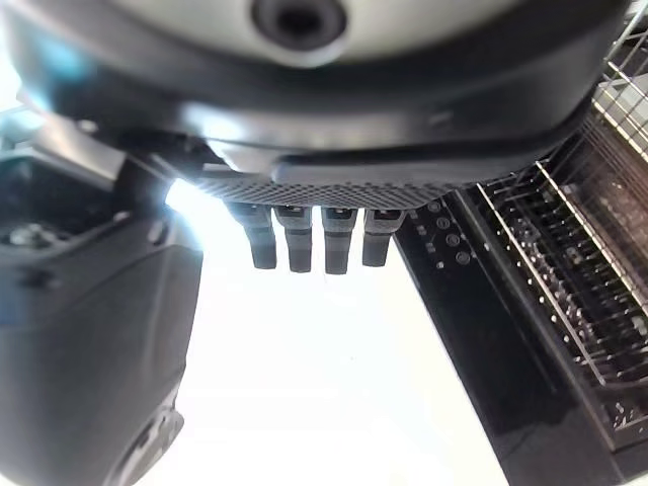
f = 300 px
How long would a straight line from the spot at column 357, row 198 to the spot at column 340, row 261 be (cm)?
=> 9.6
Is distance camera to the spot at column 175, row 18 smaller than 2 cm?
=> No.
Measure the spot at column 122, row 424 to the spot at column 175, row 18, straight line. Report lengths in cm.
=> 7.4
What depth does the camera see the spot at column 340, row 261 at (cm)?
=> 17.9
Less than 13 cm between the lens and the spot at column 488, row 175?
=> Yes.
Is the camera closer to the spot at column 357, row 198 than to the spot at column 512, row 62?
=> No.
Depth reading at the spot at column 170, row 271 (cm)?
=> 6.6
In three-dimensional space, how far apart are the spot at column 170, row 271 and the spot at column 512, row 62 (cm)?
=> 7.2
